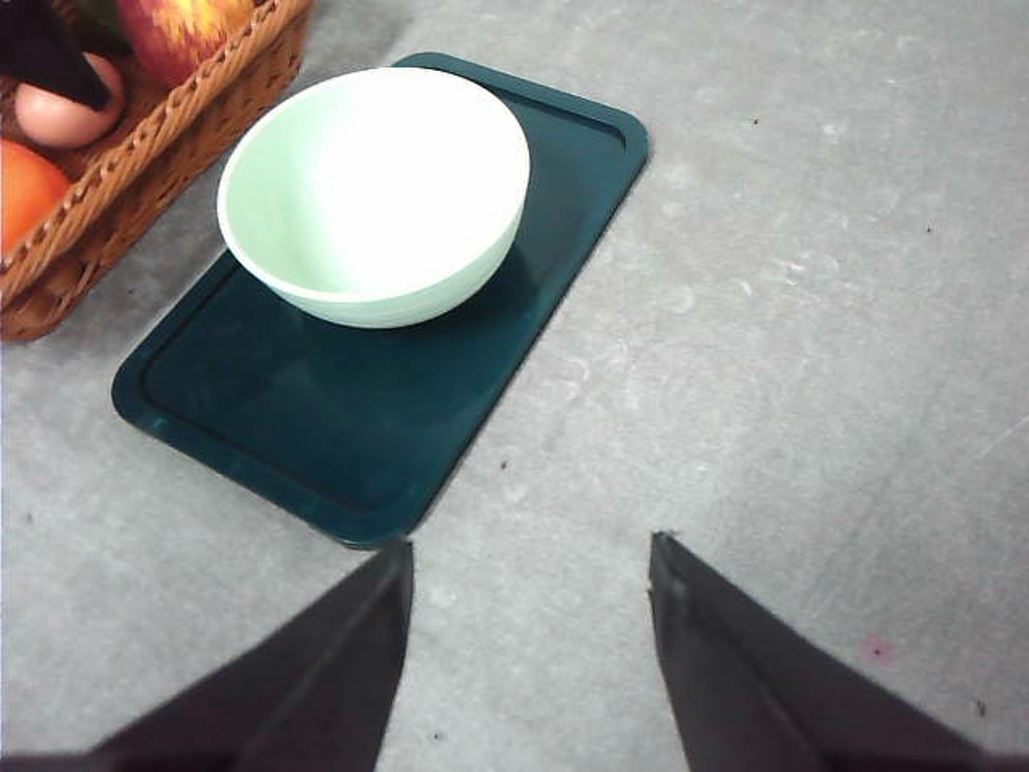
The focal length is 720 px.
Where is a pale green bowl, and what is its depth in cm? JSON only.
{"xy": [373, 184], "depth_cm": 36.4}
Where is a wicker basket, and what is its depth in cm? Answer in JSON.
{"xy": [153, 145], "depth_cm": 33.4}
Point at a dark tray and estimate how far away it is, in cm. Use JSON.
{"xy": [404, 418], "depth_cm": 32.0}
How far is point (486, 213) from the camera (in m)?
0.34
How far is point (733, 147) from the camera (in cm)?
38.9
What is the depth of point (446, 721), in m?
0.27
